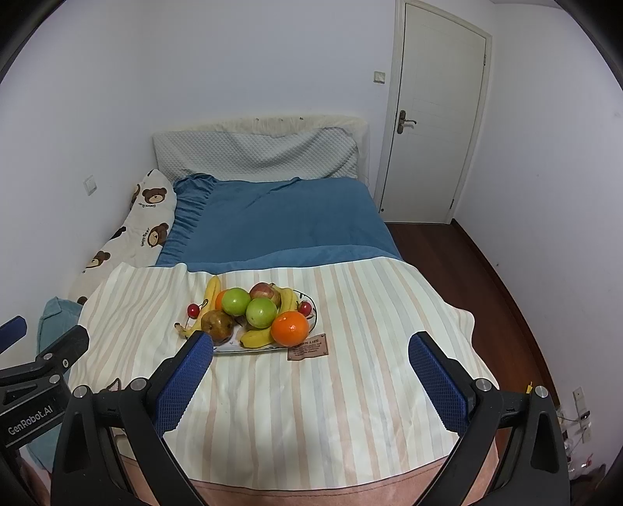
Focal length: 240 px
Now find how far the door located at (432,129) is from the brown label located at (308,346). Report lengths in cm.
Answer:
The distance from the brown label located at (308,346) to the door located at (432,129) is 172.6 centimeters.
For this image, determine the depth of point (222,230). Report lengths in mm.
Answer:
From the viewpoint of this photo, point (222,230) is 1138 millimeters away.
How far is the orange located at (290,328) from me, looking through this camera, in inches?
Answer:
From the lens, the orange located at (290,328) is about 14.8 inches away.
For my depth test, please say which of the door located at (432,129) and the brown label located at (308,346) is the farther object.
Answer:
Of the door located at (432,129) and the brown label located at (308,346), the one with the larger depth is the door.
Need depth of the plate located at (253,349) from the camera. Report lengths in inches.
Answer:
The plate located at (253,349) is at a depth of 15.3 inches.
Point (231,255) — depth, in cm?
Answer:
The depth of point (231,255) is 102.1 centimeters.
